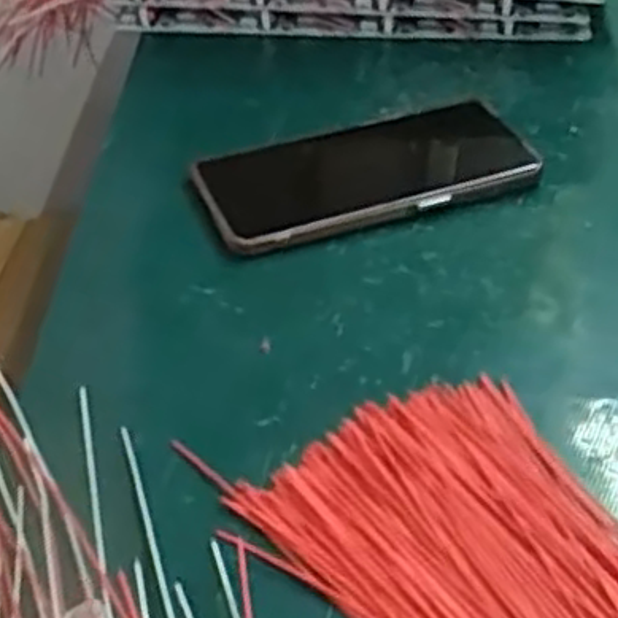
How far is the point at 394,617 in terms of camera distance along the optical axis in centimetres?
31.3

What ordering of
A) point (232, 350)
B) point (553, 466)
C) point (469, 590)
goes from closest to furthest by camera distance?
point (469, 590)
point (553, 466)
point (232, 350)

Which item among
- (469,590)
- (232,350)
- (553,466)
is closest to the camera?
(469,590)

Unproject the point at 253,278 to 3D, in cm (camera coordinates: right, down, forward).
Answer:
(-2.4, -1.3, 45.9)

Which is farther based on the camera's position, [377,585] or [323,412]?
[323,412]

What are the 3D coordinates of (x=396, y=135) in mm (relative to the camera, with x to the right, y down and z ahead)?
(46, -90, 532)

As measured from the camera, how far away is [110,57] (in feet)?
4.434

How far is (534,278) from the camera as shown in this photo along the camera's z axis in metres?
0.450

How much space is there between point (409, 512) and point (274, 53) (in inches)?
15.14

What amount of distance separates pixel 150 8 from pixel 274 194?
9.04 inches

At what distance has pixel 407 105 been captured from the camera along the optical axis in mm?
565

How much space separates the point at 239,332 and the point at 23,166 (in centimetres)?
119.1

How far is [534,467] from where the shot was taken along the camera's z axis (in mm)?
354

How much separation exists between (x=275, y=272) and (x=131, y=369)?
83 mm

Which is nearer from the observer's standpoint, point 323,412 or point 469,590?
point 469,590

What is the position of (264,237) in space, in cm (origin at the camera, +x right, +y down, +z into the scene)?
(-2.0, -3.2, 46.7)

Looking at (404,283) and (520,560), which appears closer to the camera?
(520,560)

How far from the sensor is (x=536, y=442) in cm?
36.7

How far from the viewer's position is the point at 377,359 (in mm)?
411

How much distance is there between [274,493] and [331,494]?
0.066 feet

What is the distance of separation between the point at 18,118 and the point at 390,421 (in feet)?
4.037

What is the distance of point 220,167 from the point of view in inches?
20.03

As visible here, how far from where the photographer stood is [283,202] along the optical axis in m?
0.486
